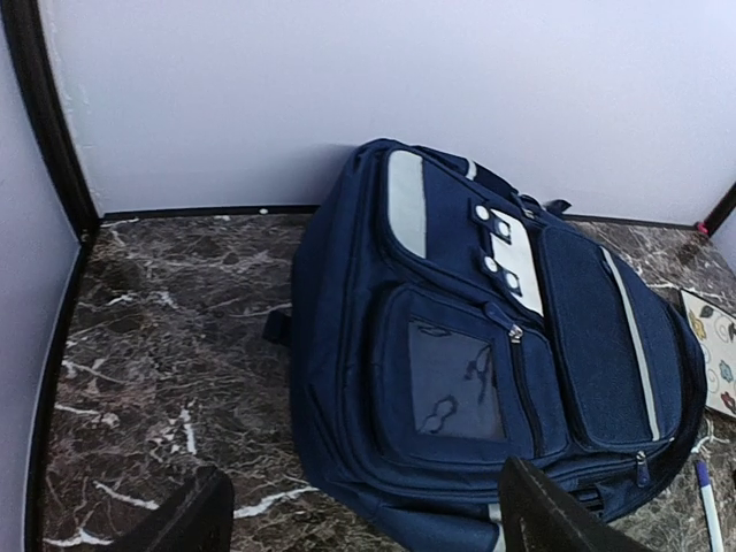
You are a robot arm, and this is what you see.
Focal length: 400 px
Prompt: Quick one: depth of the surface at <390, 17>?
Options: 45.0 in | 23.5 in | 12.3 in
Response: 12.3 in

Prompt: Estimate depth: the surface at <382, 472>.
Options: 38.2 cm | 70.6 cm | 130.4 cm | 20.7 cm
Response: 20.7 cm

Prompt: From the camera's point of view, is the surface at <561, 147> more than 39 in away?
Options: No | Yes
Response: No

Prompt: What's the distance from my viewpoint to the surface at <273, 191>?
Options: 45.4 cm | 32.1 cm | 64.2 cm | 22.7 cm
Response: 45.4 cm

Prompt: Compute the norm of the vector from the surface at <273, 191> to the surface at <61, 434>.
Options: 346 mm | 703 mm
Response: 346 mm

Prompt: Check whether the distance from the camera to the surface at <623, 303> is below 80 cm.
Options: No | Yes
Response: Yes

